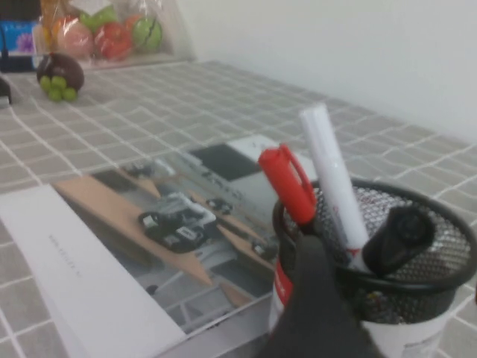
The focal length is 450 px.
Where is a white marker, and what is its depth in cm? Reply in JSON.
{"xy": [328, 175], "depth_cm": 22.2}
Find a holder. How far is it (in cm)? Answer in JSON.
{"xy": [406, 302], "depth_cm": 18.2}
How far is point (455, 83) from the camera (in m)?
0.62
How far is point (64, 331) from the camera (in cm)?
25.6
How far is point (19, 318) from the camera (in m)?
0.27
